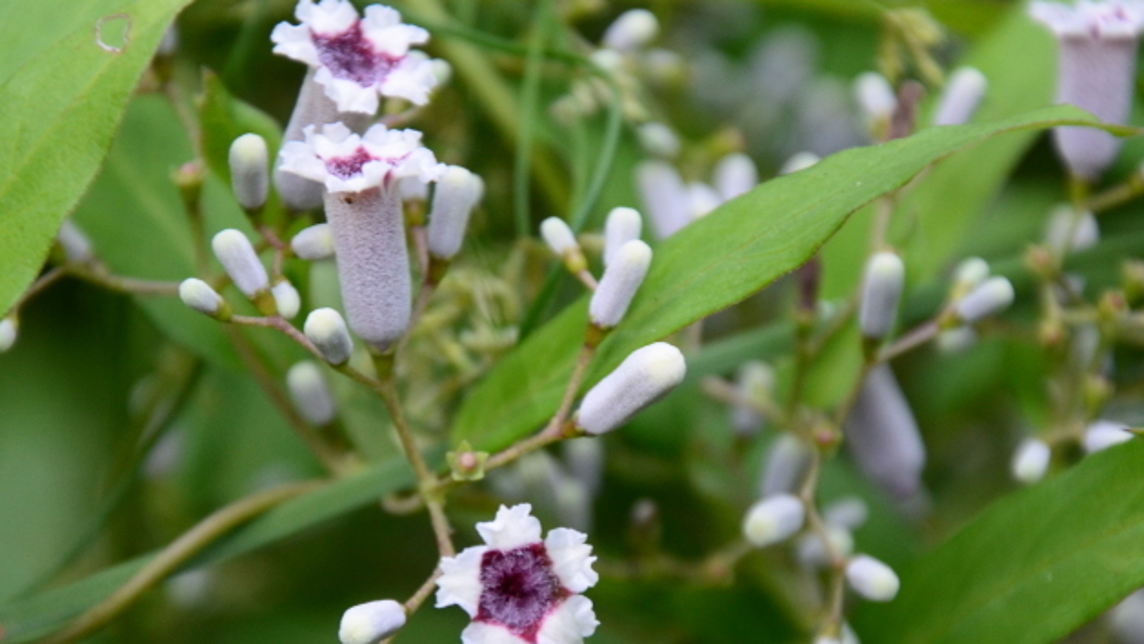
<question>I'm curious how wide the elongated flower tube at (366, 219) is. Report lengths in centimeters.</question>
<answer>I'd say 0.6 centimeters.</answer>
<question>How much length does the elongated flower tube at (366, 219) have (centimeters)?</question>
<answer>Estimated 1.1 centimeters.</answer>
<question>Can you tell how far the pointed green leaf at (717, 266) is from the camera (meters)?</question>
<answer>Approximately 0.089 meters.</answer>
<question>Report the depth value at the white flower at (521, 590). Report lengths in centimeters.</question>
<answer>8.8 centimeters from the camera.</answer>
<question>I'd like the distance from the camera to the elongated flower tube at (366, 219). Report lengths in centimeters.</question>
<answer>It's about 8.8 centimeters away.</answer>
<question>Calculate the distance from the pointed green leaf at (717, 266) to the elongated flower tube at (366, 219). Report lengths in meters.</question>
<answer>The distance is about 0.017 meters.</answer>
